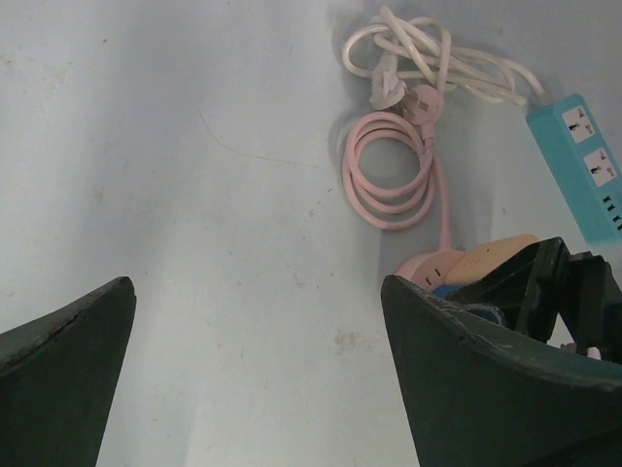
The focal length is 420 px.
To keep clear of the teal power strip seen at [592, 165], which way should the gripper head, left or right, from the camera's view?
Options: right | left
left
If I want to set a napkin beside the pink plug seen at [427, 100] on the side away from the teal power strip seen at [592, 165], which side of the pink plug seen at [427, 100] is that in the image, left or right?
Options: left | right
left
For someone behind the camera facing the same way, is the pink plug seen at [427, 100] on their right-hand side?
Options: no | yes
yes
